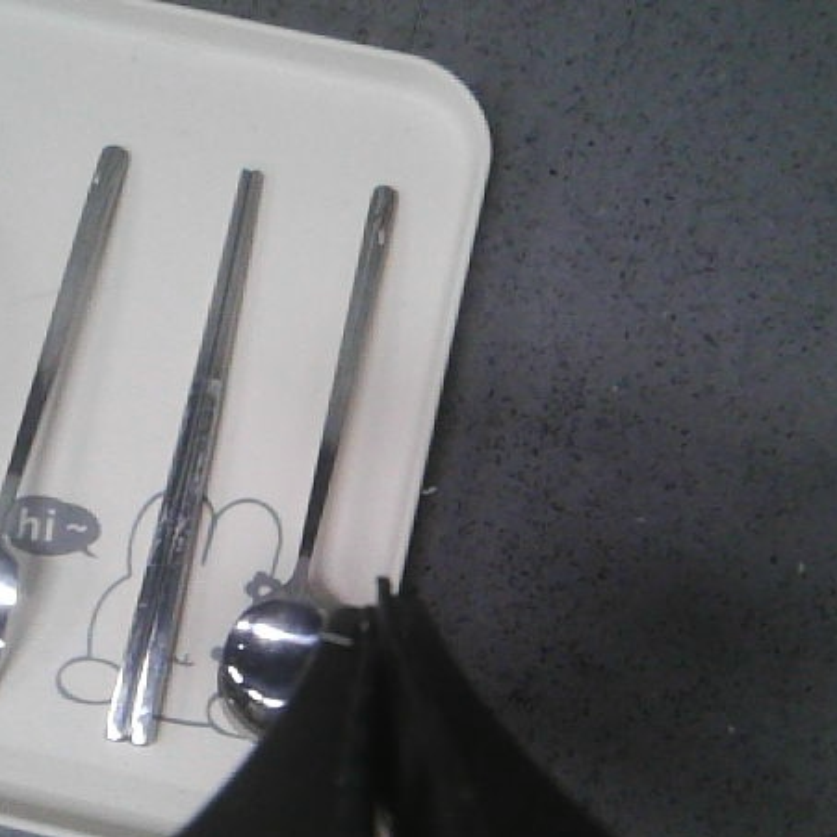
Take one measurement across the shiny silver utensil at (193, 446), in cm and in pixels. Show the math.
Physical size ≈ 18.8 cm
Edge pixels: (128, 739), (255, 173)
Size in pixels = sqrt((255 - 128)^2 + (739 - 173)^2) = 580 px
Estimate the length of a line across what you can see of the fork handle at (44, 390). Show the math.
Physical size ≈ 13.5 cm
Edge pixels: (1, 534), (118, 146)
Size in pixels = sqrt((118 - 1)^2 + (534 - 146)^2) = 405 px
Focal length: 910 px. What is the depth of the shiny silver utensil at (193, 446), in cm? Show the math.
Depth = focal length * physical size / size in pixels = 910 * 18.8 / 580 = 29.5 cm
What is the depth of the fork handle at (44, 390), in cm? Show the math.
Depth = focal length * physical size / size in pixels = 910 * 13.5 / 405 = 30.3 cm
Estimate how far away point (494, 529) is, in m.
0.296
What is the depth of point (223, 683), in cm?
27.9
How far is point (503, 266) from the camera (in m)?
0.313
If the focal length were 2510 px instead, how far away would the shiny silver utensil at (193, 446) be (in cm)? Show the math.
Depth = focal length * physical size / size in pixels = 2510 * 18.8 / 580 = 81.4 cm
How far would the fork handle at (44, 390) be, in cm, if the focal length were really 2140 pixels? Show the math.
Depth = focal length * physical size / size in pixels = 2140 * 13.5 / 405 = 71.3 cm
